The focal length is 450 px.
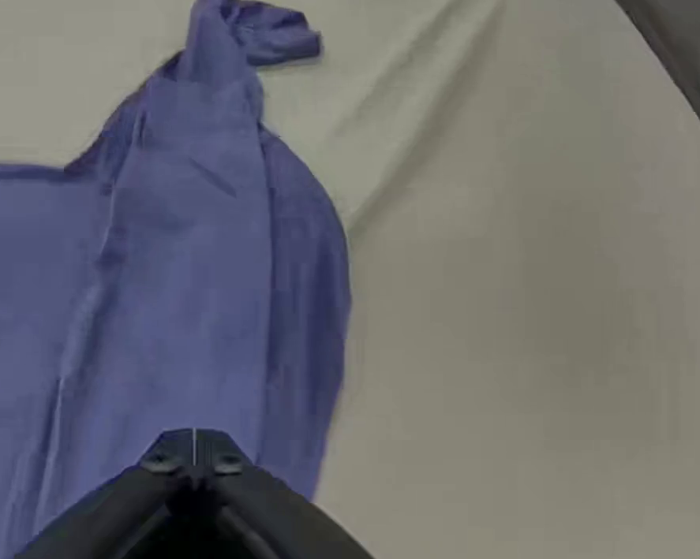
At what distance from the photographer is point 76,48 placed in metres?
0.361

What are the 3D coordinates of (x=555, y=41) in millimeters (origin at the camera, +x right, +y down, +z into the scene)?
(299, -294, 521)

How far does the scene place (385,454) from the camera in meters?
0.261

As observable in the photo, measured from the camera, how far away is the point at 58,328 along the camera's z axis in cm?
23.1

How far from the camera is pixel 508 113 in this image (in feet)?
1.381

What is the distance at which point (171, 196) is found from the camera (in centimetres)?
28.9

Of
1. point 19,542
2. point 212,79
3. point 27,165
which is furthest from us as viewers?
point 212,79

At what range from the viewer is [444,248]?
0.332 meters

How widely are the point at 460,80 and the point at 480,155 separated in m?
0.103

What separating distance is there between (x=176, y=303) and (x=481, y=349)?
20.3 centimetres

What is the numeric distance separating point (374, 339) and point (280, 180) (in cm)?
13.1

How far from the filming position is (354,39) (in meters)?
0.430

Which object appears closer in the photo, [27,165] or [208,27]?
[27,165]

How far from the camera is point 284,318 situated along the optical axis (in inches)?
10.54

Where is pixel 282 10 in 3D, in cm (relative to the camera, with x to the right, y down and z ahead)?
(-5.4, -28.5, 42.1)

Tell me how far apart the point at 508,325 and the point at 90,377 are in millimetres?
277

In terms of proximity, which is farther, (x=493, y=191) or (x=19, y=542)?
(x=493, y=191)

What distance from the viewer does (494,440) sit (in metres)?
0.279

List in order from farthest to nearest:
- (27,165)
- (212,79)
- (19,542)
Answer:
1. (212,79)
2. (27,165)
3. (19,542)

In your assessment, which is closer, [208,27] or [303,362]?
[303,362]

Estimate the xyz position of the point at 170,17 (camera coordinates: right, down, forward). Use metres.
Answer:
(-0.177, -0.288, 0.404)

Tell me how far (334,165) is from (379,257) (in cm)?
8.3

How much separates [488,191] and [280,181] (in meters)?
0.174
